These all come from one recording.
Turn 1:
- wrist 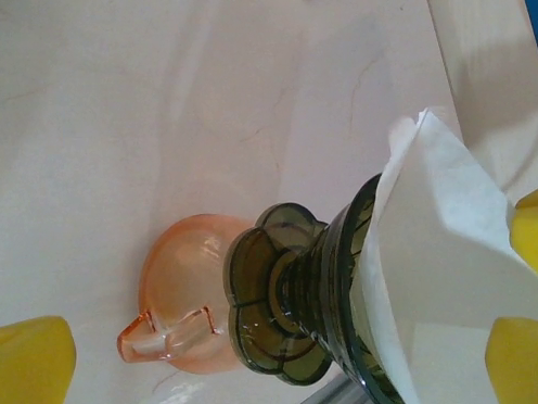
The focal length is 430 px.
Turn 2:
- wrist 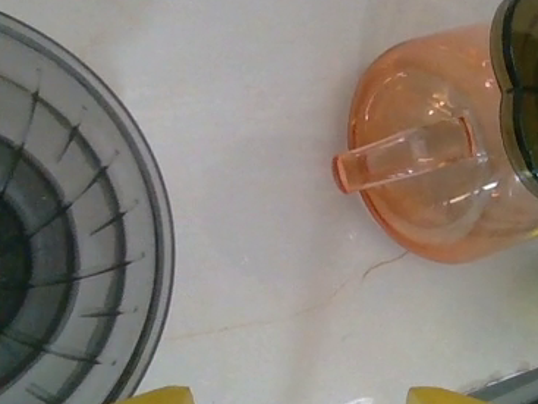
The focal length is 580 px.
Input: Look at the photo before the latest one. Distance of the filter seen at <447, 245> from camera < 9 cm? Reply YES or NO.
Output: NO.
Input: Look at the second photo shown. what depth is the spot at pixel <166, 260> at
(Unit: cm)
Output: 13.2 cm.
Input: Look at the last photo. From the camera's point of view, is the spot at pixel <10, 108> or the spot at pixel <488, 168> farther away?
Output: The spot at pixel <488, 168>.
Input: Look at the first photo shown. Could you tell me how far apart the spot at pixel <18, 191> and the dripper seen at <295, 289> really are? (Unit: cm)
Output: 16.0 cm.
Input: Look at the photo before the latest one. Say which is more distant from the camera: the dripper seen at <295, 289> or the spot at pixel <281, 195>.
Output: The spot at pixel <281, 195>.
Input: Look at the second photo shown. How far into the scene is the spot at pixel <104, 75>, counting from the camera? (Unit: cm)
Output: 21.2 cm.
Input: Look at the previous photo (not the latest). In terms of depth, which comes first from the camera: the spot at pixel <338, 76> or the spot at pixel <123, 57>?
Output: The spot at pixel <123, 57>.
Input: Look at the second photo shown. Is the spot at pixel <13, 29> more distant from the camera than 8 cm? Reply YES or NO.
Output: YES.
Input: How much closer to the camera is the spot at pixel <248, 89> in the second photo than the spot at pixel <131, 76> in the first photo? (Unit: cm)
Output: 5.6 cm.
